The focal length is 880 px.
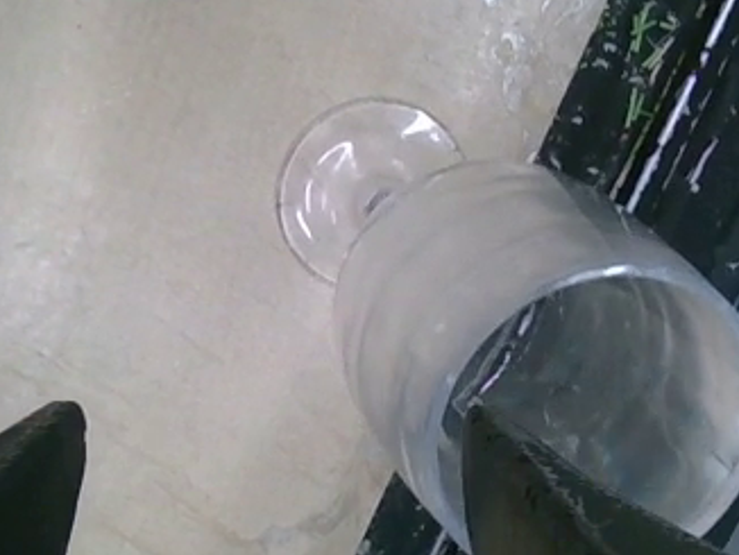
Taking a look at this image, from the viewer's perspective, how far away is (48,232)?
28.9 centimetres

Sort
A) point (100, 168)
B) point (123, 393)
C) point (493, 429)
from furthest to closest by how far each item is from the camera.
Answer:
point (123, 393), point (100, 168), point (493, 429)

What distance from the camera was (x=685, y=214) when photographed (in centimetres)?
33.3

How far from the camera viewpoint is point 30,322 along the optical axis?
0.975 ft

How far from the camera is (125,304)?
302 millimetres

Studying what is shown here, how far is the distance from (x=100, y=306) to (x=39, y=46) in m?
0.089

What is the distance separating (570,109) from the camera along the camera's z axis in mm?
315

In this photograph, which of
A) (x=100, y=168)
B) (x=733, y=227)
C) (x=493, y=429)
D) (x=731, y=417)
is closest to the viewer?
(x=493, y=429)

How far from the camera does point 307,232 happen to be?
30.8 cm

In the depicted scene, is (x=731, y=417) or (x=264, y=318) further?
(x=264, y=318)

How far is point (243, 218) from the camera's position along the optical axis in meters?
0.302

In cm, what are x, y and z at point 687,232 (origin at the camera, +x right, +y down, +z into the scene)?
(11.9, -1.7, 33.5)

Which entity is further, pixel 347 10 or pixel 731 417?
pixel 347 10

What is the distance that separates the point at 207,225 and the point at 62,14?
0.268 feet

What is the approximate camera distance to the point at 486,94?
307mm

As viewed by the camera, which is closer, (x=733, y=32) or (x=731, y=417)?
(x=731, y=417)

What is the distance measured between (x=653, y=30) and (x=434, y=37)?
0.261ft

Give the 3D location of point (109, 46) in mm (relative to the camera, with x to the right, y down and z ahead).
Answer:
(-83, -74, 276)

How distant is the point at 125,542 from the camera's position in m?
0.330

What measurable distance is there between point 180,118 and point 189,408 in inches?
4.13

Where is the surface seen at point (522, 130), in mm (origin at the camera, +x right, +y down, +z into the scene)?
(53, -52, 314)

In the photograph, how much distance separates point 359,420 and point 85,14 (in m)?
0.173

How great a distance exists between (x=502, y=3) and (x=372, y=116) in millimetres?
57
